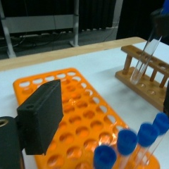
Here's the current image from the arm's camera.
Between the caps at 127,141 and the tube at 147,58, the nearer to the camera turns out to be the caps.
Between the spot at 140,115 and the spot at 115,94, the nearer to the camera turns out to be the spot at 140,115.
Between the spot at 106,11 and the spot at 20,126, the nearer to the camera turns out to be the spot at 20,126.
Between the spot at 153,102 and the spot at 54,70, the nearer to the camera turns out to be the spot at 153,102.
From the viewpoint of this photo, the spot at 80,97 is 26.3 cm away.
